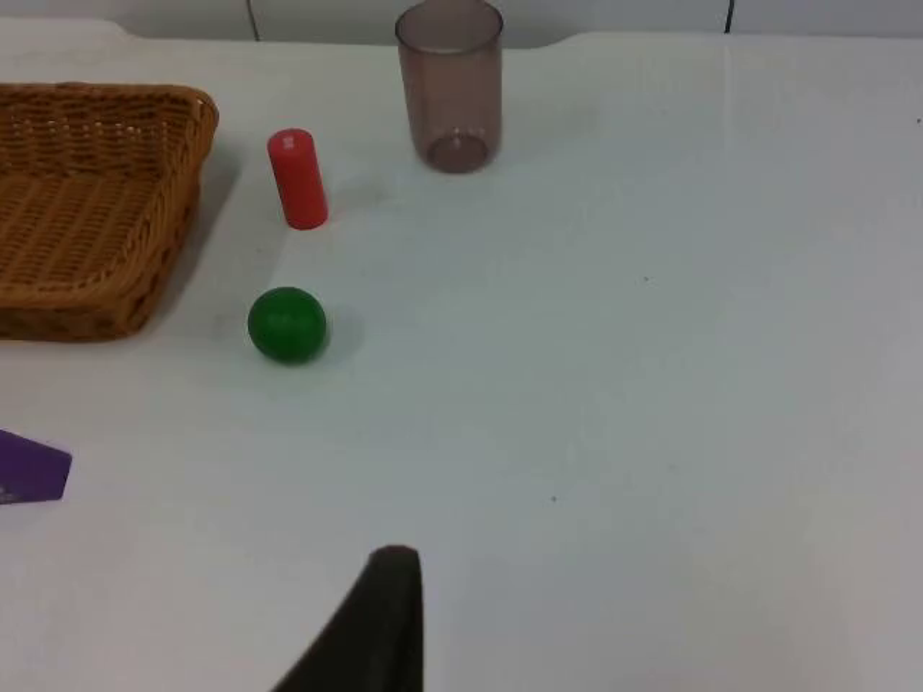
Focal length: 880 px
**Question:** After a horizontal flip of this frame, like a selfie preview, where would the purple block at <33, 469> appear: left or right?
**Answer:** Right.

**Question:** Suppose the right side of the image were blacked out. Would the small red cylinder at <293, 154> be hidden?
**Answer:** No.

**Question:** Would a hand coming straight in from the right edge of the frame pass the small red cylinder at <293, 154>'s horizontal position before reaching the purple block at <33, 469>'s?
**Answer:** Yes.

